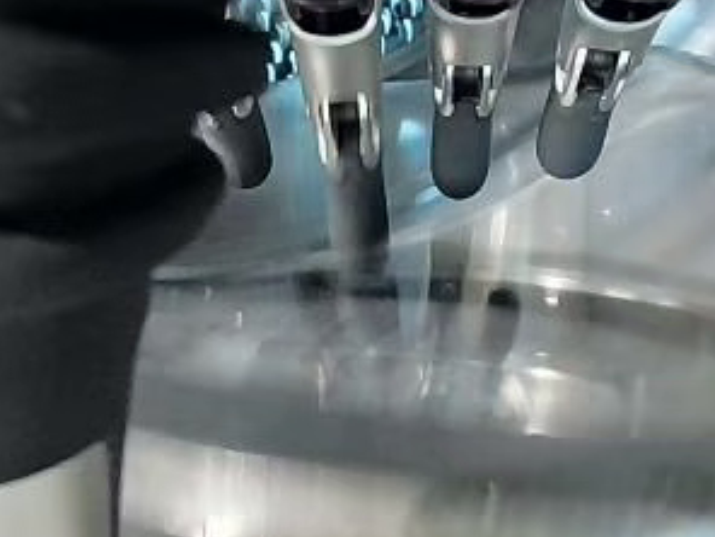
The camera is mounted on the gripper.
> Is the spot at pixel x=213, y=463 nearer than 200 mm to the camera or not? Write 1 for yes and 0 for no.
1
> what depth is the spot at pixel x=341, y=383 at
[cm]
It's roughly 12.2 cm from the lens.
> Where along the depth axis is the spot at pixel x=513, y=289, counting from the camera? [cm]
Around 15.2 cm.
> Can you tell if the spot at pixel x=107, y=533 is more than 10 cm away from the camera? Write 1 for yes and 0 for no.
0
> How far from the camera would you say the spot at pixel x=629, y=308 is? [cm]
Its depth is about 14.3 cm.
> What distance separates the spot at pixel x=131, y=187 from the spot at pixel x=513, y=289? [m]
0.108 m or so.
